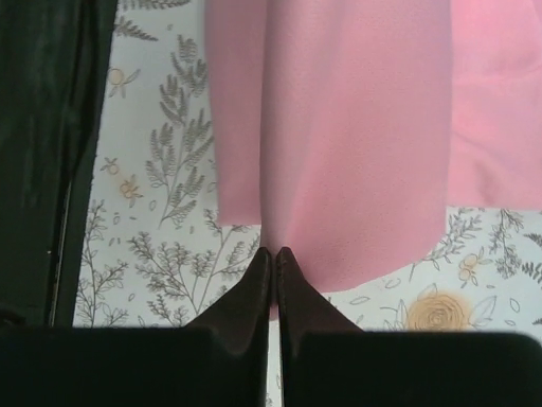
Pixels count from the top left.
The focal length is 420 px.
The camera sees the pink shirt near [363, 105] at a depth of 8 in.
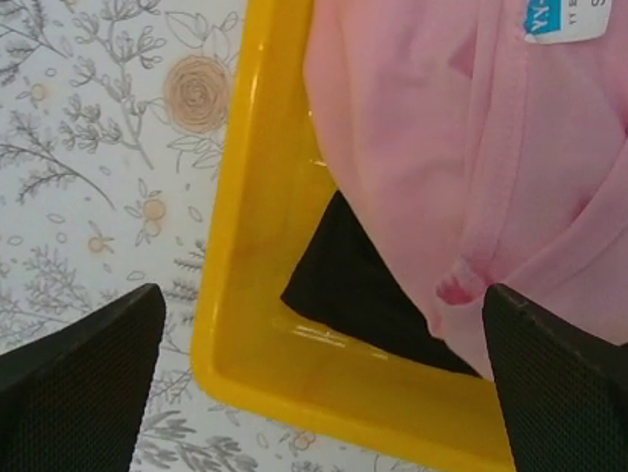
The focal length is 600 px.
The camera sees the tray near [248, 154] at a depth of 9 in.
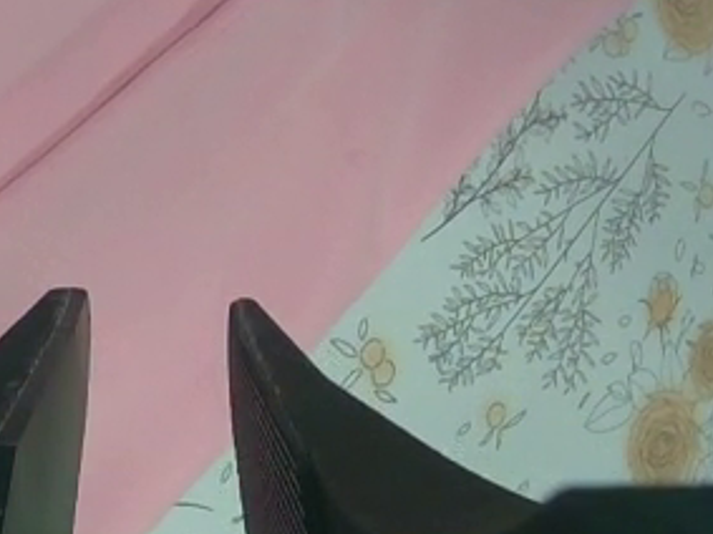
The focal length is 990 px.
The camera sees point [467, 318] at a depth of 14 in.
